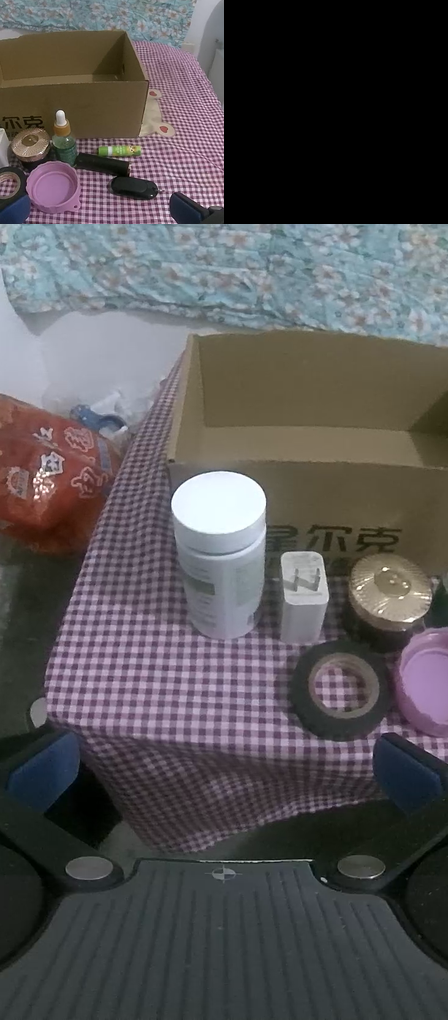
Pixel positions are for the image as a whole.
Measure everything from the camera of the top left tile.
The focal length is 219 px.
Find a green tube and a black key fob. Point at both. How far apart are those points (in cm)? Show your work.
Green tube: pixel (120, 151), depth ≈ 33.1 cm
Black key fob: pixel (133, 189), depth ≈ 28.7 cm
Offset across the image ≈ 5.1 cm
Depth offset = 33.1 − 28.7 = 4.4 cm
Total distance = √(offset across the image² + depth offset²) = √(5.1² + 4.4²) = 6.7 cm
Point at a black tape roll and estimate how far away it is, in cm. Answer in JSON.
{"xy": [4, 186], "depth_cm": 29.0}
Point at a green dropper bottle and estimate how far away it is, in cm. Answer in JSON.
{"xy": [63, 142], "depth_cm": 28.5}
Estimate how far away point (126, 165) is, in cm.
30.3
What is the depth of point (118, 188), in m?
0.291
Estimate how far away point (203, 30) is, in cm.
98.0
